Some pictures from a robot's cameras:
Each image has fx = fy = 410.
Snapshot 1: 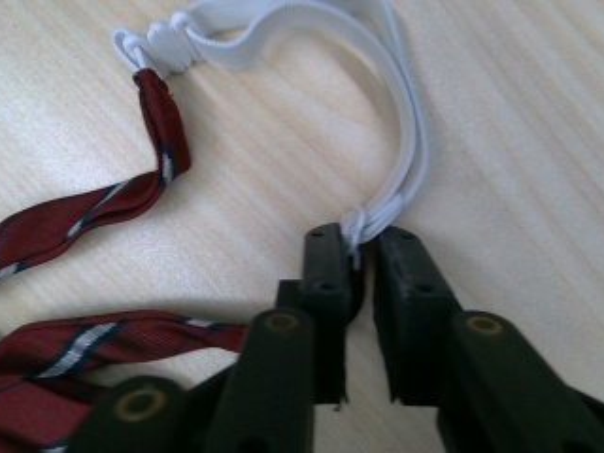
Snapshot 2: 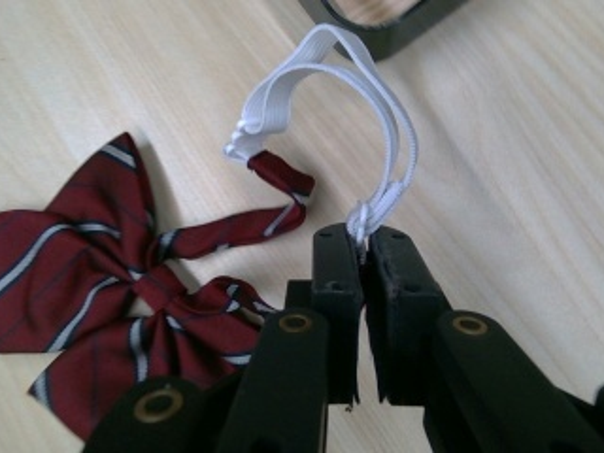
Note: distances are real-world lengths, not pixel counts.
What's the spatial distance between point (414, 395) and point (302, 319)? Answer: Approx. 2.6 centimeters
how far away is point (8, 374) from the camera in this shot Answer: Approx. 18.7 centimeters
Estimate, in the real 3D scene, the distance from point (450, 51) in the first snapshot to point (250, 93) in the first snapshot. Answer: Approx. 5.5 centimeters
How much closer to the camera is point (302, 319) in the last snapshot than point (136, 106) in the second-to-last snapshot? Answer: 4.0 centimeters
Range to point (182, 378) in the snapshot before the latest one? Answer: Approx. 9.6 centimeters
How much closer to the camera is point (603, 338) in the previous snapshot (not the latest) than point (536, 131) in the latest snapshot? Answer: 5.5 centimeters
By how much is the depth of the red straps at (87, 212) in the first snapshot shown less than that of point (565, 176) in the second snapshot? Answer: 5.5 centimeters
